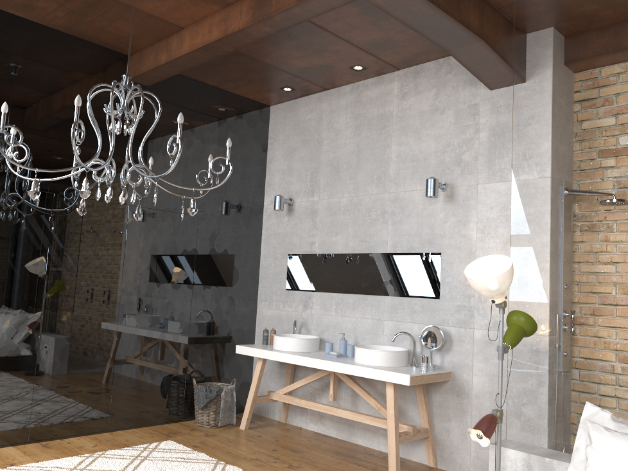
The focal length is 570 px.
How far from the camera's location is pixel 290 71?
5364 millimetres

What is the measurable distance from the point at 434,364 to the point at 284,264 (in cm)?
206

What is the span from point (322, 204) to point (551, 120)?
2.62 metres

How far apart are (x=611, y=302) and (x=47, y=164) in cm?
423

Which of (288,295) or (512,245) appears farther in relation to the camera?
(288,295)

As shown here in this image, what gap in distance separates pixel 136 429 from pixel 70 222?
1.94 meters

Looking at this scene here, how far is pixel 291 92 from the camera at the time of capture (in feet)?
19.4

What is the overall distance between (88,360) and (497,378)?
334 centimetres

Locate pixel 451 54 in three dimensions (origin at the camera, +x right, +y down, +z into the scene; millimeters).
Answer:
(982, -1297, 4061)

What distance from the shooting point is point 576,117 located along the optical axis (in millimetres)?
3375

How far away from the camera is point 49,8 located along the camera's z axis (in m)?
4.37

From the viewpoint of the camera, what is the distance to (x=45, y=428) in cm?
461

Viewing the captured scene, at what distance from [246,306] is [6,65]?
10.3ft

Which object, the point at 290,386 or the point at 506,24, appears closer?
the point at 506,24

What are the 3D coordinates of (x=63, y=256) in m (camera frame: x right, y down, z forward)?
(-2.08, 0.17, 4.75)

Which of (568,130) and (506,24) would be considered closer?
(568,130)

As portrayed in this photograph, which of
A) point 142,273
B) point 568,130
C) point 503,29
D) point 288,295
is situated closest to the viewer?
point 568,130

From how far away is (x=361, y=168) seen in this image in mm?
5363

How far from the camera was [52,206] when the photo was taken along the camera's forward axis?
15.4 feet

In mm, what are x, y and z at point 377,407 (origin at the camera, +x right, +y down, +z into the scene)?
(511, 1389, 4604)

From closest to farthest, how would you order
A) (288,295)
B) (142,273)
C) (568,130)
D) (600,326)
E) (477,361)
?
(600,326) < (568,130) < (477,361) < (142,273) < (288,295)

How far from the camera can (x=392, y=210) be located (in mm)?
5052

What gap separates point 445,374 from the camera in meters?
4.42
